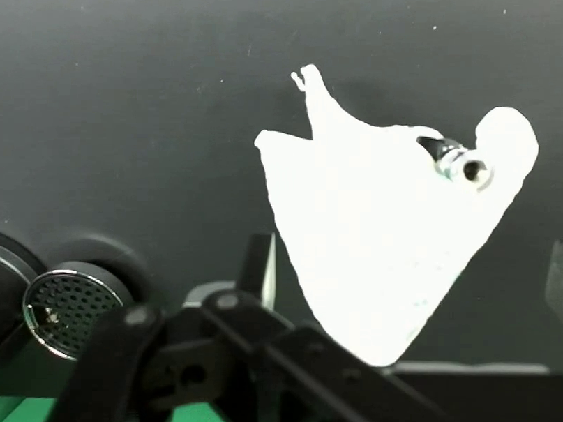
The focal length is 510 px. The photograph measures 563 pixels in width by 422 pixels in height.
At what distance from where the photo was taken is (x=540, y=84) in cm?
33.9

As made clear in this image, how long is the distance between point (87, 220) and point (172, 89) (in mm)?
139

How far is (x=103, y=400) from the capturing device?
0.088 m

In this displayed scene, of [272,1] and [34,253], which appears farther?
[34,253]

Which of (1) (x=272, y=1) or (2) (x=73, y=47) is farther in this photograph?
(2) (x=73, y=47)

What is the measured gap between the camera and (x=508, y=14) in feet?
1.062

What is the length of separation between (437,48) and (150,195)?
246 mm

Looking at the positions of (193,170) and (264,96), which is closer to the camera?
(264,96)

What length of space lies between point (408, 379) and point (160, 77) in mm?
330

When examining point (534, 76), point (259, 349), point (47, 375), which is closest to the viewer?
point (259, 349)

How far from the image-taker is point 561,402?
0.086 meters

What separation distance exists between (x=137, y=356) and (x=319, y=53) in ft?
0.959

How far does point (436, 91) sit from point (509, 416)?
11.84 inches

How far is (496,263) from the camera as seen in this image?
40.0 cm

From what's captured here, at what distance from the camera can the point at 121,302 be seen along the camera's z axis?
428 millimetres

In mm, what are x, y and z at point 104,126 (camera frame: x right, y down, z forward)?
(-134, -65, 399)

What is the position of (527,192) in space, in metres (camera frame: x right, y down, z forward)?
(0.185, -0.014, 0.371)

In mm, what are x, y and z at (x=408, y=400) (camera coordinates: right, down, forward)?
(19, 28, 76)

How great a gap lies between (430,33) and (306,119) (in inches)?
4.10

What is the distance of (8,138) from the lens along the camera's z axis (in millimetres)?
415

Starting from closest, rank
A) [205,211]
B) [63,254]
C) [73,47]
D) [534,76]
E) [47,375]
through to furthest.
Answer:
[534,76], [73,47], [205,211], [63,254], [47,375]

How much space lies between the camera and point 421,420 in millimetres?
73

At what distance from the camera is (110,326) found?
0.353ft
